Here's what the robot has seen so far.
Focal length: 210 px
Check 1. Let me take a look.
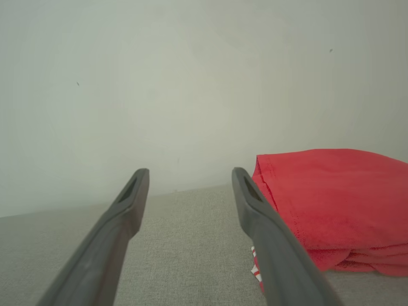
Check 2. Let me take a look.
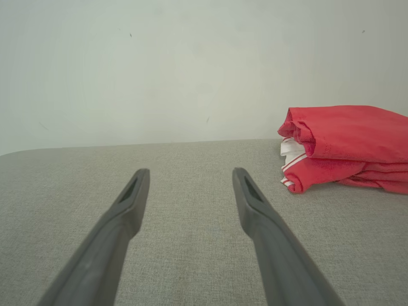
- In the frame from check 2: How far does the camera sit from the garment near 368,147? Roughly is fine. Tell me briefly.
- It's 24cm away.
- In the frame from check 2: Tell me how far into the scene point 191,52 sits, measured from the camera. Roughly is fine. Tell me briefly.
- Point 191,52 sits about 51cm away.
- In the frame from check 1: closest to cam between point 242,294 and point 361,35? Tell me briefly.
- Point 242,294 is nearer.
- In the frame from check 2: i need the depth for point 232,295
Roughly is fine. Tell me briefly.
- 17cm from the camera.
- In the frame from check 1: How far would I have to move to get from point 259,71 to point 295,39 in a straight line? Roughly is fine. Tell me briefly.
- Estimated: 8cm.
